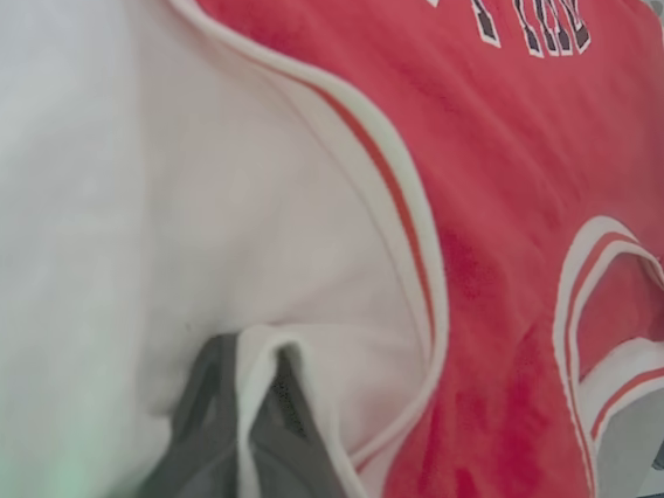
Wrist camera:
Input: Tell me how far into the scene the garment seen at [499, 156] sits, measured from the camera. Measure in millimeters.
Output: The range from the camera to the garment seen at [499, 156] is 182 millimeters.
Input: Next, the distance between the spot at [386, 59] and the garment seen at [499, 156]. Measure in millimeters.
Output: The distance from the spot at [386, 59] to the garment seen at [499, 156] is 51 millimeters.
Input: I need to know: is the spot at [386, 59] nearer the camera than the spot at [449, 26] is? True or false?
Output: true
